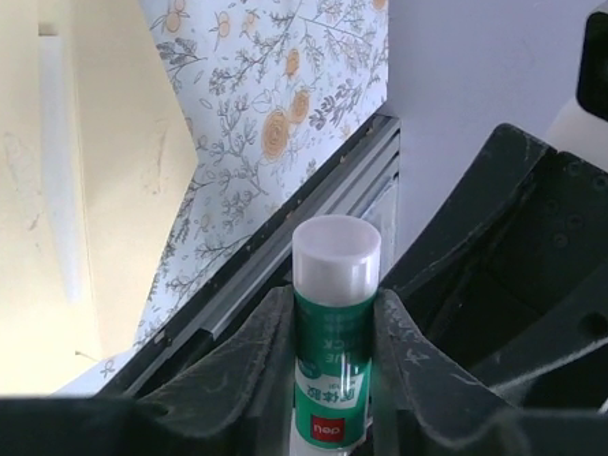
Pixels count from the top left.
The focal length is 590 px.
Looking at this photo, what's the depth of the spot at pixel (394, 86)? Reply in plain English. Close to 676mm.
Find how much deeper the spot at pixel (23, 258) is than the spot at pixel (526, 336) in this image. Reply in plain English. Looks like 114mm.
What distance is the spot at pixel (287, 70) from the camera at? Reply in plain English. The depth is 445mm.
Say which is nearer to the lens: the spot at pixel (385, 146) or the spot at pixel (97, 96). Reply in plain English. The spot at pixel (97, 96) is nearer.
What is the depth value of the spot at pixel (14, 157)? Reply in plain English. I'd say 256mm.
